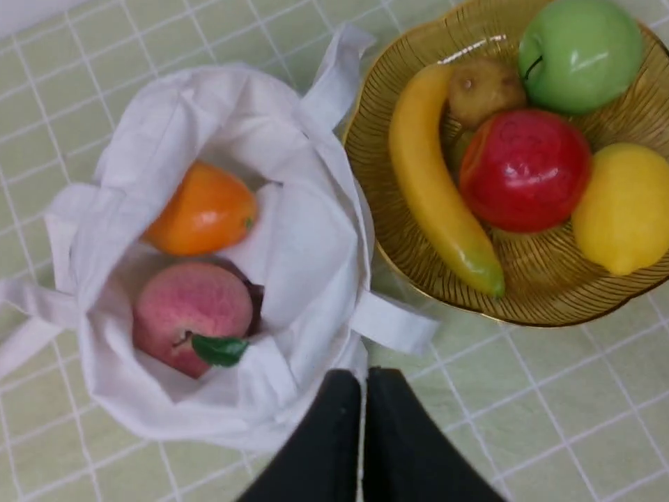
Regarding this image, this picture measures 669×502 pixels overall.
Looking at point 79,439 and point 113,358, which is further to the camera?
point 79,439

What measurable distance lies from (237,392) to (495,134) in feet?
0.719

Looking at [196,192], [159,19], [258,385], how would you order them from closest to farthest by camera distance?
1. [258,385]
2. [196,192]
3. [159,19]

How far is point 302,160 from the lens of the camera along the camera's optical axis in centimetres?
41.4

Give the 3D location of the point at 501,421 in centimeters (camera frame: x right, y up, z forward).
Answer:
(10.8, -11.1, 40.6)

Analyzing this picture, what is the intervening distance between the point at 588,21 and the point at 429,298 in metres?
0.207

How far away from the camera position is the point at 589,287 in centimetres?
40.8

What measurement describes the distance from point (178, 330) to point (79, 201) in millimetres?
104

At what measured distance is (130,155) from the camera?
1.228ft

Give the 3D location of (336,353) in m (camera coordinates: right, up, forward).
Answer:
(0.001, -0.059, 0.358)

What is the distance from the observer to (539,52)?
41.9cm

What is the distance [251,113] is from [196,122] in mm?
37

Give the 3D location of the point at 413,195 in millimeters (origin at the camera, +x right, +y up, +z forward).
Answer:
(52, 36, 413)

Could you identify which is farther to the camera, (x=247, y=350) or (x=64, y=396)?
(x=64, y=396)

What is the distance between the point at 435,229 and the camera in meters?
0.403

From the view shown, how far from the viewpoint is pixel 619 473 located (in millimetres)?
389

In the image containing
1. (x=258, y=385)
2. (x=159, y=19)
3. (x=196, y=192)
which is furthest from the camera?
(x=159, y=19)

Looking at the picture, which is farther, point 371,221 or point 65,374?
point 65,374

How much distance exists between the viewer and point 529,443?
0.400 meters

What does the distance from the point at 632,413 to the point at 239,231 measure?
27.8 cm

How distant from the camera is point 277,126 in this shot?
42.0cm

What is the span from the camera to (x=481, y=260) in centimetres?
39.5

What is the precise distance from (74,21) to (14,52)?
0.057m
